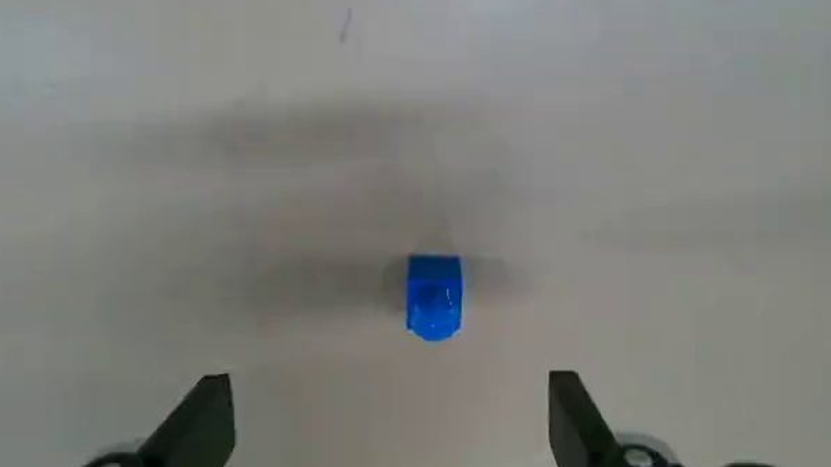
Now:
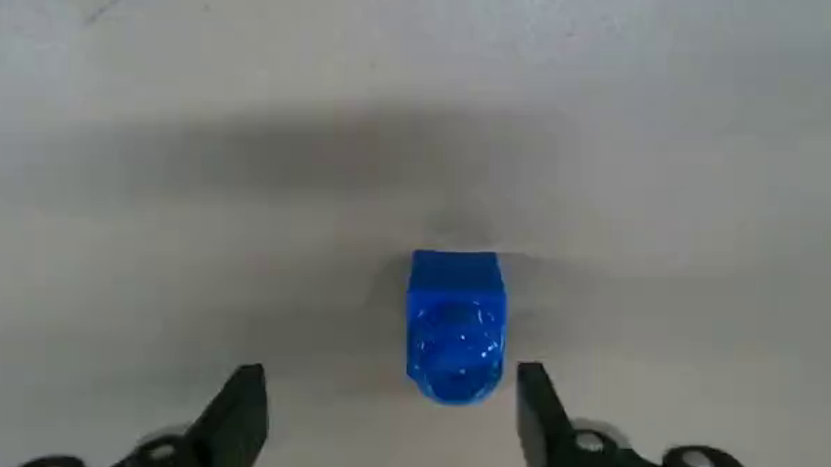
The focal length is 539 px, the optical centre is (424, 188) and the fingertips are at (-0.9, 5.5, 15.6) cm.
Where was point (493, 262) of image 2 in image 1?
[455, 265]
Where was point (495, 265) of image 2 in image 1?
[459, 266]
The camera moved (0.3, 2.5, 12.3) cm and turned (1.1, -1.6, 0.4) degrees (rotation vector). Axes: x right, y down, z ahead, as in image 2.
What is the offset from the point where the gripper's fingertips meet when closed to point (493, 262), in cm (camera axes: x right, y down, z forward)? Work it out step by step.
Match in image 1: (455, 265)
Lens distortion: small
With the camera's turn undone = (455, 265) rotated by (-1.1, 1.6, -0.4) degrees = (471, 275)
Shift in x = 471 − 493 = -22 px
Pixels from centre = 471 − 424 = 47 px
Depth = (focal length × move right − pixels from centre × move ahead) ÷ shift = (539 × 0.3 − 47 × 12.3) ÷ (-22) = (161.7 − 578.1) ÷ (-22) = -416.4 ÷ (-22) = 18.9 cm
Right of the camera = (x − centre x) × depth ÷ focal length = (493 − 424) × 18.9 ÷ 539 = 2.4 cm
Down from the camera = (y − centre y) × depth ÷ focal length = (262 − 188) × 18.9 ÷ 539 = 2.6 cm
Offset = (right, down, depth) − fingertips = (2.4, 2.6, 18.9) − (-0.9, 5.5, 15.6) = (3.3, -2.9, 3.3) cm
Is that point where the fingertips would close? no
